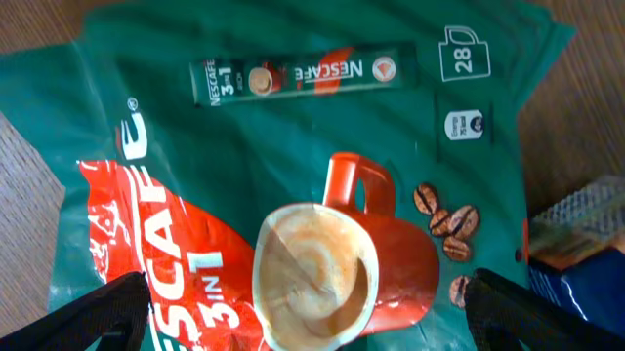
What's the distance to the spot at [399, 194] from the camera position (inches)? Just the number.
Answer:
4.3
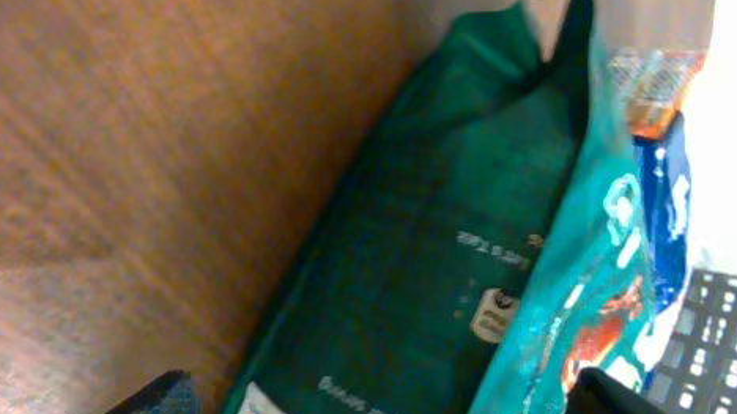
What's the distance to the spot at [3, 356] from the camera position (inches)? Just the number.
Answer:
3.8
